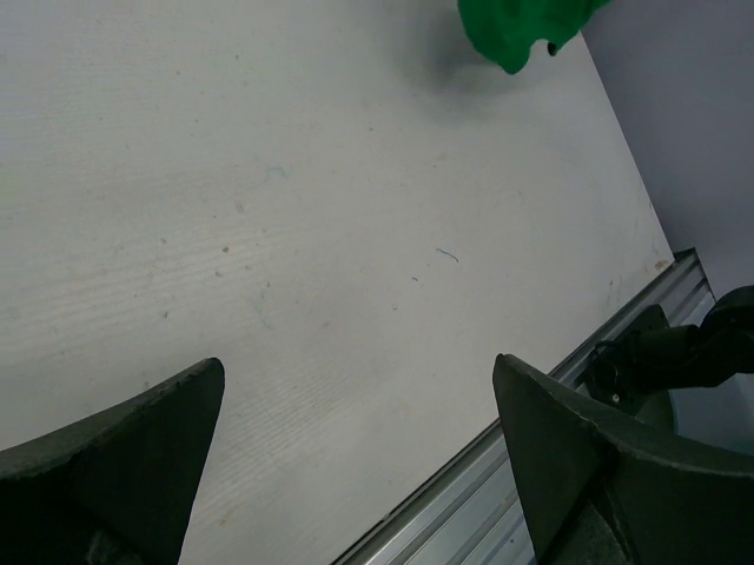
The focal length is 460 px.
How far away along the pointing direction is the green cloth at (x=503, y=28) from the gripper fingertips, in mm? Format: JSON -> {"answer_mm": 282}
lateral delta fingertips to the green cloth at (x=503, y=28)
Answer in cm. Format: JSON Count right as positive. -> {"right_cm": 9.7}
